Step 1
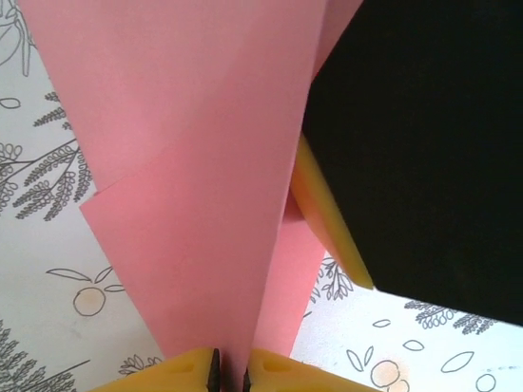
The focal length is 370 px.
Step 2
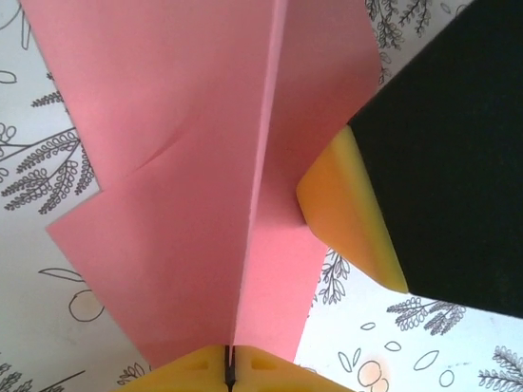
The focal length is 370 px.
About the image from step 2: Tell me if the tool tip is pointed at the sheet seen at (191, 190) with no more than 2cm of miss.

no

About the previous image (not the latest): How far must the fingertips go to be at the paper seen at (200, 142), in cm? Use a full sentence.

The distance from the fingertips to the paper seen at (200, 142) is 6.0cm.

